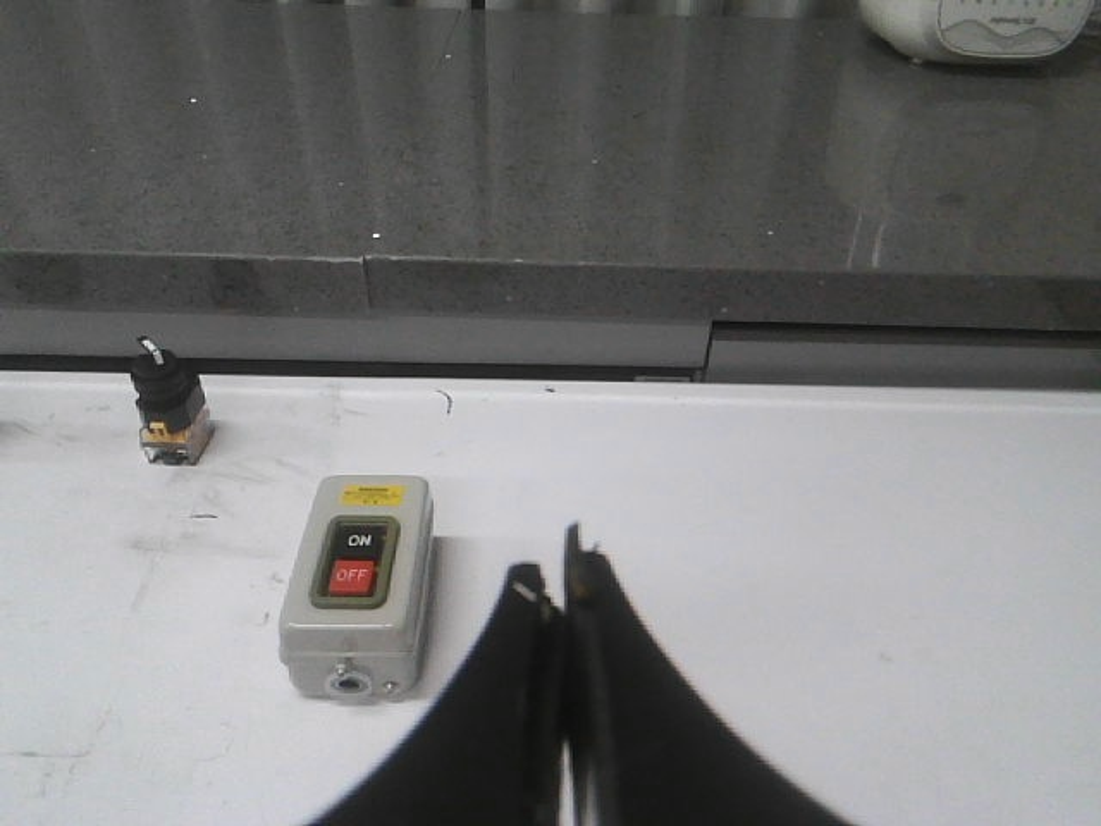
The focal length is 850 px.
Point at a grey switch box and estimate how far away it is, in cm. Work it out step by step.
Location: (356, 589)
Edges: (345, 701), (366, 475)
Apparent span = sqrt((366 - 345)^2 + (701 - 475)^2) = 227 px
Actual span: about 10.7 cm
Distance from the camera = focal length * actual span / apparent span = 850 * 10.7 / 227 = 40.1 cm
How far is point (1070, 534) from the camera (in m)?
0.481
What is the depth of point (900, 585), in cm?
44.8
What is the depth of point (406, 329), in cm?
56.8
